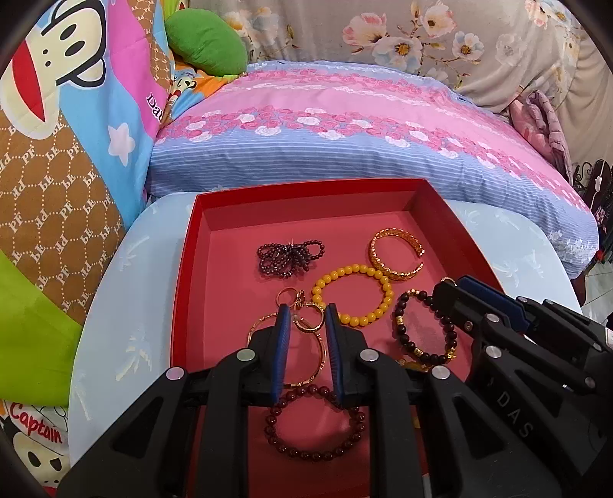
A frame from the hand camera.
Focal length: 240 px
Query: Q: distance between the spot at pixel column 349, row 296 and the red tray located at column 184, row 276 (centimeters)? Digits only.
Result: 13.1
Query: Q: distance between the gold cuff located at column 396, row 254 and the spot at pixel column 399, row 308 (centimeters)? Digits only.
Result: 6.2
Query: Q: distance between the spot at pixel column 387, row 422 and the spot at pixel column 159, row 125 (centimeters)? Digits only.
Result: 46.0
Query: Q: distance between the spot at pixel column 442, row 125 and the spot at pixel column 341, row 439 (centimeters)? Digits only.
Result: 57.3
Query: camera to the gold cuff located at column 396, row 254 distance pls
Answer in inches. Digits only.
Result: 8.7
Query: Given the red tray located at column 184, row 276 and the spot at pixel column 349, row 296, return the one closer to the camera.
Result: red tray located at column 184, row 276
